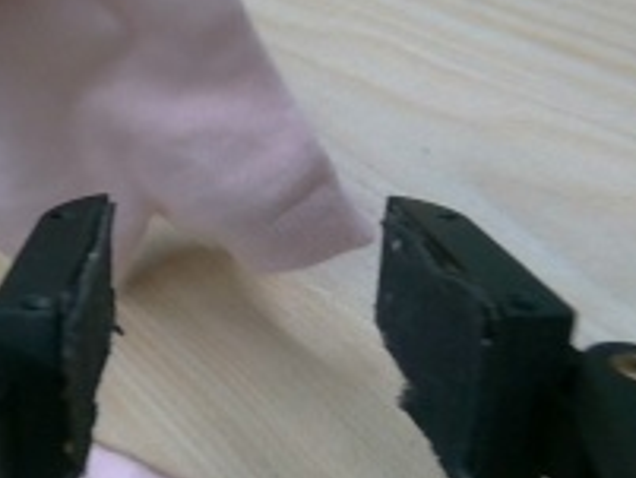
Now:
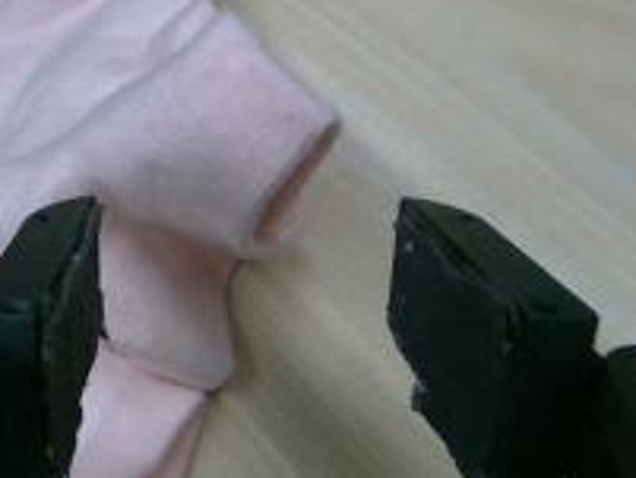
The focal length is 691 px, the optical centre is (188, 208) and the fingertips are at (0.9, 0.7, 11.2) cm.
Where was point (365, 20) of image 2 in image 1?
[333, 145]
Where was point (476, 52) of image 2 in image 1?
[431, 166]
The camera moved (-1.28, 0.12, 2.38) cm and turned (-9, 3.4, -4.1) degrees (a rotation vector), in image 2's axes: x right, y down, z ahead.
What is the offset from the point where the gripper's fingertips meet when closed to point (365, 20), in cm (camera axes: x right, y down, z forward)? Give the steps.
In image 1: (333, 145)
Lens distortion: small
Without the rotation = (333, 145) rotated by (9, -3.4, 4.1) degrees = (302, 44)
Shift in x = 302 - 365 = -63 px
Pixels from centre = 302 - 188 = 114 px
Depth = (focal length * move right - pixels from centre * move ahead) / shift = (691 * (-1.28) - 114 * 2.38) / (-63) = (-884.48 - 271.32) / (-63) = -1155.8 / (-63) = 18.3 cm
Right of the camera = (x - centre x) * depth / focal length = (365 - 188) * 18.3 / 691 = 4.7 cm
Down from the camera = (y - centre y) * depth / focal length = (20 - 208) * 18.3 / 691 = -5.0 cm
Offset = (right, down, depth) - fingertips = (4.7, -5.0, 18.3) - (0.9, 0.7, 11.2) = (3.8, -5.7, 7.1) cm
Would the fingertips close on that exact spot? no
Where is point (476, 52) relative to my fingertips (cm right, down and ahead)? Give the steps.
In image 1: (431, 166)
Lens distortion: small
Without the rotation = (431, 166) rotated by (9, -3.4, 4.1) degrees = (396, 73)
Shift in x = 396 - 476 = -80 px
Pixels from centre = 396 - 188 = 208 px
Depth = (focal length * move right - pixels from centre * move ahead) / shift = (691 * (-1.28) - 208 * 2.38) / (-80) = (-884.48 - 495.04) / (-80) = -1379.52 / (-80) = 17.2 cm
Right of the camera = (x - centre x) * depth / focal length = (476 - 188) * 17.2 / 691 = 7.2 cm
Down from the camera = (y - centre y) * depth / focal length = (52 - 208) * 17.2 / 691 = -3.9 cm
Offset = (right, down, depth) - fingertips = (7.2, -3.9, 17.2) - (0.9, 0.7, 11.2) = (6.3, -4.6, 6.0) cm
Would the fingertips close on that exact spot? no
